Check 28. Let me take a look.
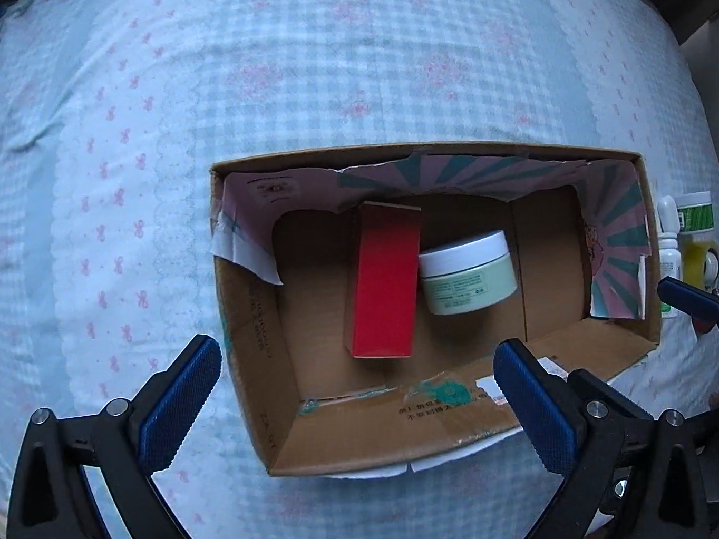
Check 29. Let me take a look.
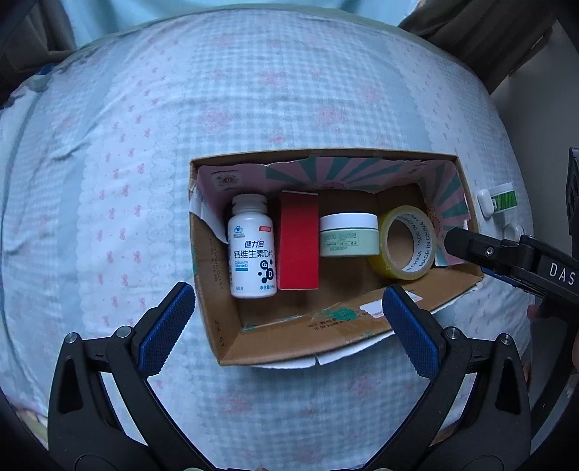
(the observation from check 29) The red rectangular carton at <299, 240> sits 22 cm from the camera.
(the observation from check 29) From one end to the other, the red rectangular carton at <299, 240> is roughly 10 cm.
